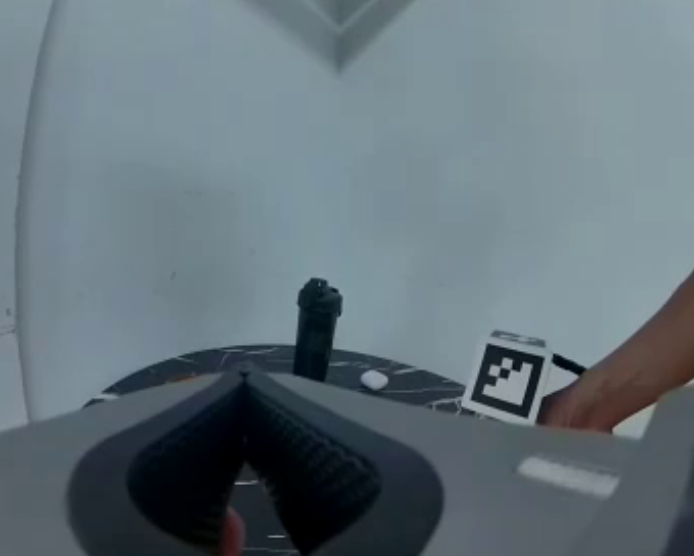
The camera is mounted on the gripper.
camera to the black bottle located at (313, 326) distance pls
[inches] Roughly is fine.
24 in

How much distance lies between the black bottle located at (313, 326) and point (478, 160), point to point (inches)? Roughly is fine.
26 in

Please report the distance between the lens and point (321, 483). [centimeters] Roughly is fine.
8 cm

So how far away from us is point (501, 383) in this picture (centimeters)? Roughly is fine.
27 cm

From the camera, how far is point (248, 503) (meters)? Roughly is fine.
0.33 m

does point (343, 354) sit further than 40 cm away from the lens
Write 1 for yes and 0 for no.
1

